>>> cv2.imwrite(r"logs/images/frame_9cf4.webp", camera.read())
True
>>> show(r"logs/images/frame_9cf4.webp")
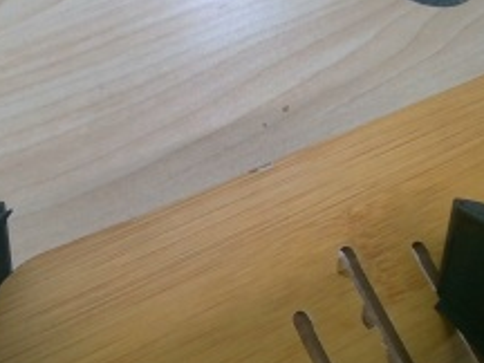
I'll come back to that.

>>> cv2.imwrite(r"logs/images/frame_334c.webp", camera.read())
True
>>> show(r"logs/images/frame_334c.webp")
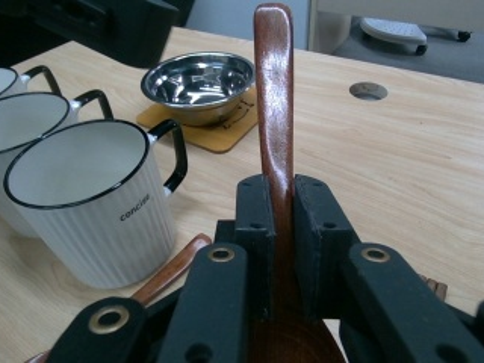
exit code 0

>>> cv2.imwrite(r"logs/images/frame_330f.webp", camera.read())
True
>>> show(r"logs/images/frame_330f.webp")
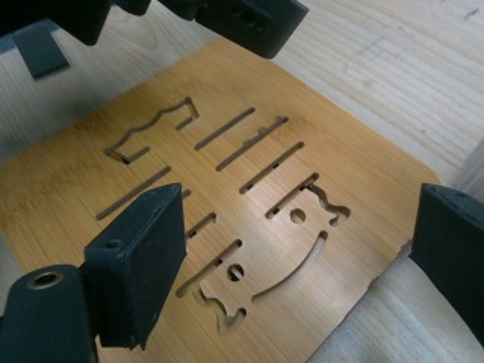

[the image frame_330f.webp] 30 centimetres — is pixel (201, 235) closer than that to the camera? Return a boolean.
True

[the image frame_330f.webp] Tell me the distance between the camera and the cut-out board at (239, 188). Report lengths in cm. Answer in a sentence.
The depth of the cut-out board at (239, 188) is 13.3 centimetres.

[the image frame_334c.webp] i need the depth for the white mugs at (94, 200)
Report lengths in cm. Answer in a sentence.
From where the picture was taken, the white mugs at (94, 200) are about 18.3 centimetres away.

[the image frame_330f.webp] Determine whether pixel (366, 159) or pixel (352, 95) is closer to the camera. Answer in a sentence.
The nearer to the camera, of pixel (366, 159) and pixel (352, 95), is pixel (366, 159).

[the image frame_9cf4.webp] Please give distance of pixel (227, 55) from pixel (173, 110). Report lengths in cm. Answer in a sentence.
A straight line from pixel (227, 55) to pixel (173, 110) would be 4.0 centimetres long.

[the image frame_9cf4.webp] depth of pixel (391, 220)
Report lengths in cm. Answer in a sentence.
Pixel (391, 220) appears at a camera distance of 9.7 centimetres.

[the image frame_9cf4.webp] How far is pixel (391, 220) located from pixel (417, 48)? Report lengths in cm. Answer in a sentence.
The vector from pixel (391, 220) to pixel (417, 48) has a length of 16.4 centimetres.

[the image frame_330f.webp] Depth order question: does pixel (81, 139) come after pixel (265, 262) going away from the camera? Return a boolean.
True

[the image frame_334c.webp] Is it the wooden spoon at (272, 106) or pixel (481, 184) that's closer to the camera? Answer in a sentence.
Of the wooden spoon at (272, 106) and pixel (481, 184), the lower depth value goes to the wooden spoon at (272, 106).

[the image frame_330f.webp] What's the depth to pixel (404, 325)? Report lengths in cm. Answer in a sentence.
Measured from the camera, pixel (404, 325) is 11.3 centimetres away.

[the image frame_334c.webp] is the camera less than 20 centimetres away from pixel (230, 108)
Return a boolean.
False

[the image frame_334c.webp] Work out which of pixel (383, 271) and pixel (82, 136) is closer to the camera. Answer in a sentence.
Of pixel (383, 271) and pixel (82, 136), the shallower in depth is pixel (383, 271).

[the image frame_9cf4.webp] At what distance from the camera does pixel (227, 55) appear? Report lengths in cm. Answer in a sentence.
The depth at pixel (227, 55) is 22.0 centimetres.

